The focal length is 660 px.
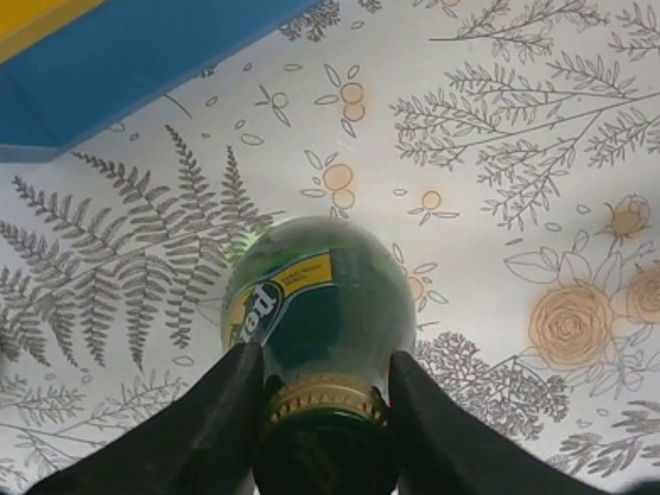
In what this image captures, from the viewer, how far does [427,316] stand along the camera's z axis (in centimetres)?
30.4

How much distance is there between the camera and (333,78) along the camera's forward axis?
29.1 centimetres

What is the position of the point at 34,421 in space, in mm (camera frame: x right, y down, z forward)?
(-140, 82, 307)

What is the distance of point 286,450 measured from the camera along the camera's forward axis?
11.7cm

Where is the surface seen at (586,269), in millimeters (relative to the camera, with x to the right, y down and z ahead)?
(118, 10, 304)

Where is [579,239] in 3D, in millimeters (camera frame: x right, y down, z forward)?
(114, -4, 302)

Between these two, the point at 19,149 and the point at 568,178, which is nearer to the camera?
the point at 19,149

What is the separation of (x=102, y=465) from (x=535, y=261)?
0.834ft

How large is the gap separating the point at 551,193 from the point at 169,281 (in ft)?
0.579

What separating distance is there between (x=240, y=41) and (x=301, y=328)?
15.9cm

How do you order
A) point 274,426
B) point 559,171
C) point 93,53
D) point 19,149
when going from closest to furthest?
point 274,426, point 19,149, point 93,53, point 559,171

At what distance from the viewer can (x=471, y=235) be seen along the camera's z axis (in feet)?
0.987

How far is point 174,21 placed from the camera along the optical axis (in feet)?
0.908

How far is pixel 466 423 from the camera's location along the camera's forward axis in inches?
3.88

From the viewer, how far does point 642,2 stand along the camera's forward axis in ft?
0.952

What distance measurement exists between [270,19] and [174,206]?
0.295ft

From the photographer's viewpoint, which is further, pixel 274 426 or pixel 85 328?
pixel 85 328

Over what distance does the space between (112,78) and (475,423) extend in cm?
23.3

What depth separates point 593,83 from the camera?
29.4cm

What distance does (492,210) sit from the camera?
300 mm

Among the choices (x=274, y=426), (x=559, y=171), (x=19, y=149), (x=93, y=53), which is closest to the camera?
(x=274, y=426)

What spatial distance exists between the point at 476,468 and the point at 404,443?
38mm
